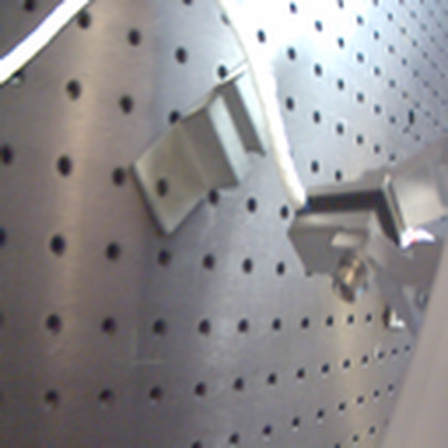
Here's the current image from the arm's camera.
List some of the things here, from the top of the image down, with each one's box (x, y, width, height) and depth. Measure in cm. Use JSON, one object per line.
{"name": "white cable", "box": [0, 0, 91, 84], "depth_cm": 12.3}
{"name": "gray metal bracket", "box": [133, 70, 137, 164], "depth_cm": 15.8}

